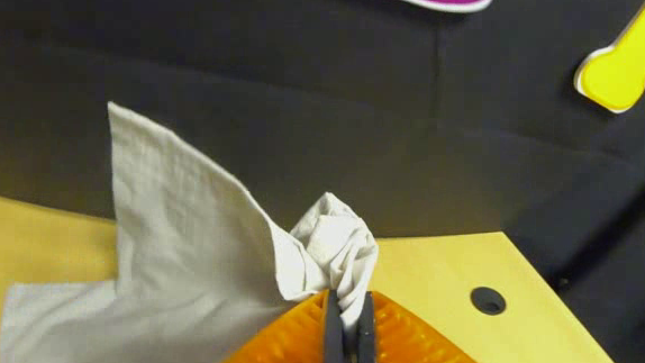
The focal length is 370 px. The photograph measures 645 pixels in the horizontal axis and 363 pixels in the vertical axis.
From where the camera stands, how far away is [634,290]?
0.433 m

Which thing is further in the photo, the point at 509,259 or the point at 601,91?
the point at 509,259

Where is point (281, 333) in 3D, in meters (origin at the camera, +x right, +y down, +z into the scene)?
(-0.014, 0.058, 0.110)

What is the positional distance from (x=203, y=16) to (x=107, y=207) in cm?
21.0

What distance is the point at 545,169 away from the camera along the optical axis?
1.121ft

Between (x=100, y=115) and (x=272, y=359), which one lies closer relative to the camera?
(x=272, y=359)

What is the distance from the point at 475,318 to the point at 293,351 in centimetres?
31.2

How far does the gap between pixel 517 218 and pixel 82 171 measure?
0.486 meters

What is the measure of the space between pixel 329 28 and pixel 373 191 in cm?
16.9

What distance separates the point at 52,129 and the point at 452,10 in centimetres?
26.8

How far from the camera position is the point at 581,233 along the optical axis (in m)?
0.526

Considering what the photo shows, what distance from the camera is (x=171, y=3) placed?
0.144 meters

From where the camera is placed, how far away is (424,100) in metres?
0.226

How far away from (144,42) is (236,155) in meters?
0.104

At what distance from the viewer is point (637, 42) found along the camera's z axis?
0.218m

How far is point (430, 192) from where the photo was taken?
32.5 cm

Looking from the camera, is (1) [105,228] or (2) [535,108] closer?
(2) [535,108]

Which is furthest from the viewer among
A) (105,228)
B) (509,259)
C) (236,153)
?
(509,259)

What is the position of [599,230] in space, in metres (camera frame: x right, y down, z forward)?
(0.498, 0.124, 0.512)

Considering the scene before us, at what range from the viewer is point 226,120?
0.208 meters

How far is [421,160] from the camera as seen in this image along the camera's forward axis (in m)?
0.278

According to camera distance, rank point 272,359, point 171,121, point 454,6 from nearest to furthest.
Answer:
point 272,359 → point 454,6 → point 171,121

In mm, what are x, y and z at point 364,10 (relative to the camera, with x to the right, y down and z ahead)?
(21, -101, 168)
